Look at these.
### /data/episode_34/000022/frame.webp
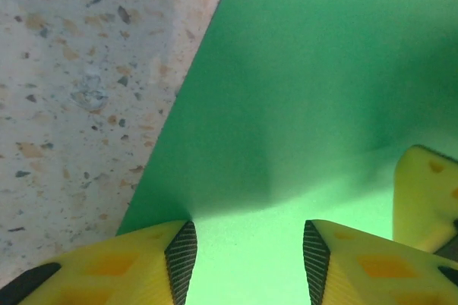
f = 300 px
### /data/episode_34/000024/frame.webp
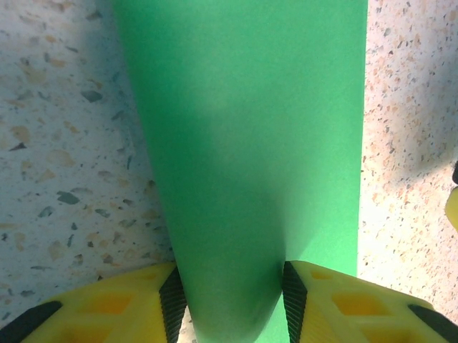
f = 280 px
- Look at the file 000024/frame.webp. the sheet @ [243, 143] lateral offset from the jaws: 0.3 cm to the right.
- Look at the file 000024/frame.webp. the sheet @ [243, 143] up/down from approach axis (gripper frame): 4.5 cm up.
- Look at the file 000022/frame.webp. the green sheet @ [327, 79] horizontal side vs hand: Right.
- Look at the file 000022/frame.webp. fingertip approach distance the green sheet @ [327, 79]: 2.2 cm.
